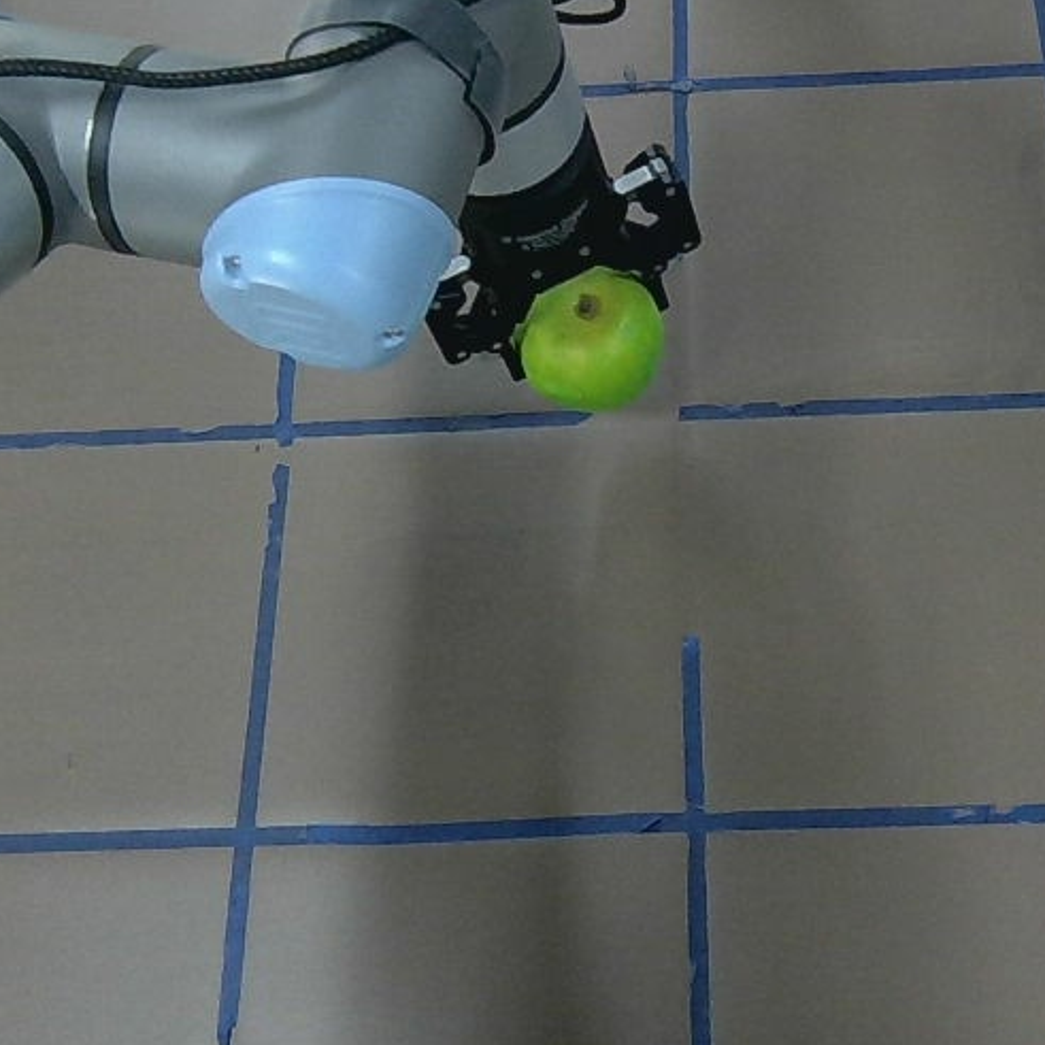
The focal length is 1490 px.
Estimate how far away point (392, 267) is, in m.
0.48
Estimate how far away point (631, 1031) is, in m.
0.74
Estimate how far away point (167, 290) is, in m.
0.94
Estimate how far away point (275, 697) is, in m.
0.83
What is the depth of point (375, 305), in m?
0.48
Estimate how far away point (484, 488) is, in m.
0.87
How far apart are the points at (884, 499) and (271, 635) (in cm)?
35.8
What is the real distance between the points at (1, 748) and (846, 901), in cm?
47.0
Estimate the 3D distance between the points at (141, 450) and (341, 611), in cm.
16.9
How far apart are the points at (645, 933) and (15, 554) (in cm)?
42.6
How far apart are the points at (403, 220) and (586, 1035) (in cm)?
45.3
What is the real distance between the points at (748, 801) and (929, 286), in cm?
33.2
